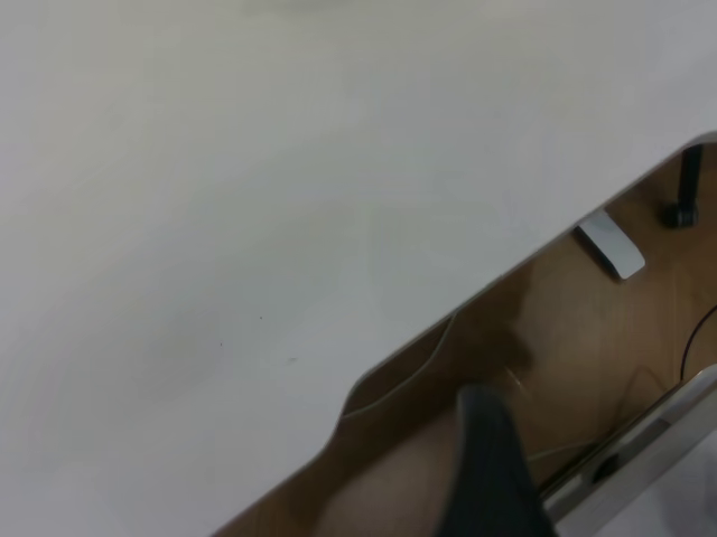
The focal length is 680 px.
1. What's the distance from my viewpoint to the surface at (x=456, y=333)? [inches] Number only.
54.8
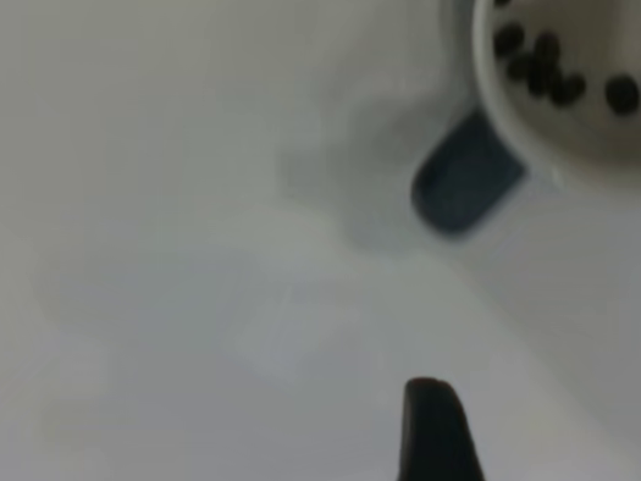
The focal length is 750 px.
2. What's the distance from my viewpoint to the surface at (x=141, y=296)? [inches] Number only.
13.1
